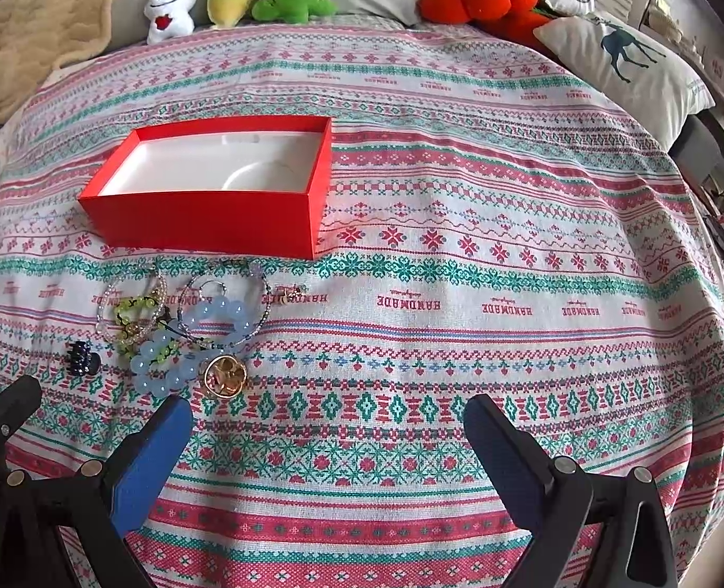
Estimate the distance from the camera to the surface at (275, 77). Report lengths in m. Answer in a sentence. Measured from the camera, the surface at (275, 77) is 0.33 m away.
Which object lies further away from the lens, the surface at (173, 244) or the surface at (185, 465)? Answer in a sentence. Between the surface at (173, 244) and the surface at (185, 465), the object deeper in the scene is the surface at (173, 244).
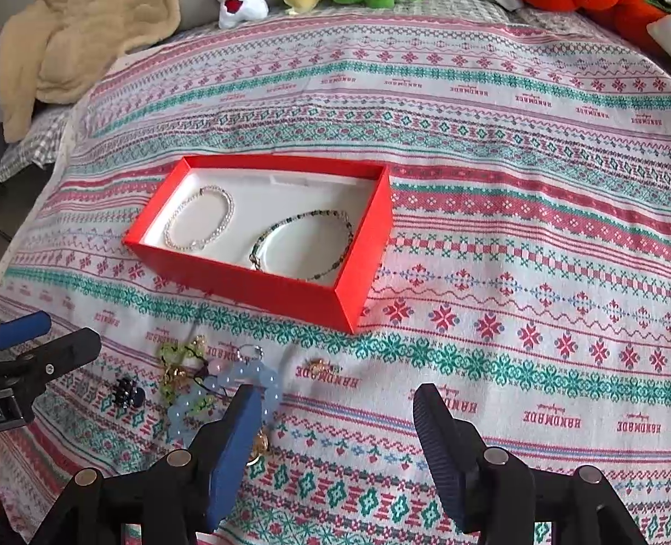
Estimate the distance from the camera to the surface at (318, 274). Report lengths in m. Answer in a sentence. Measured from the camera, the surface at (318, 274) is 0.19 m away.
Which object lies further away from the lens, the surface at (272, 356) or the surface at (227, 54)? Answer in a sentence. Between the surface at (272, 356) and the surface at (227, 54), the object deeper in the scene is the surface at (227, 54).
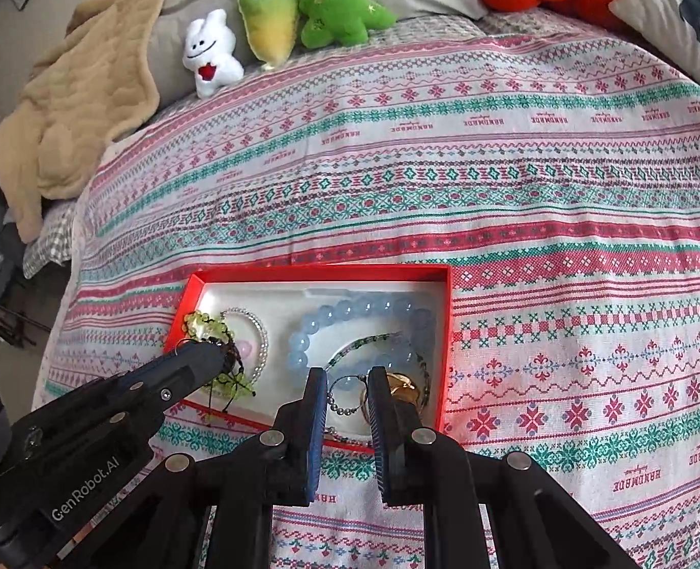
Estimate the distance from the camera to the surface at (510, 359). Report lengths in m. Answer in a sentence. Measured from the camera, the surface at (510, 359) is 0.17 m away.
Which object lies further away from the lens, the surface at (339, 76) or the surface at (178, 328)? Answer in a sentence. Between the surface at (339, 76) and the surface at (178, 328), the object deeper in the scene is the surface at (339, 76).
